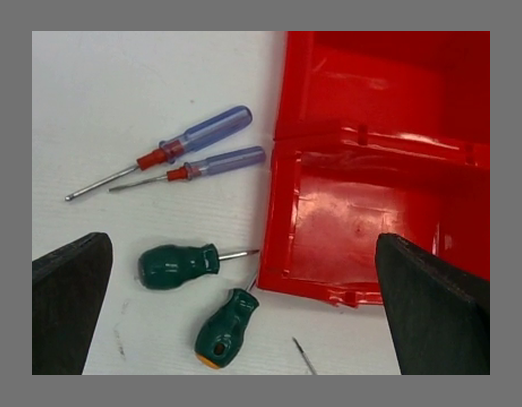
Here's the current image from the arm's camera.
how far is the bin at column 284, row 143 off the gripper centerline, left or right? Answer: Right: 2.6 cm.
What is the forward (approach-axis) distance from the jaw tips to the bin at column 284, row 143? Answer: 17.1 cm.
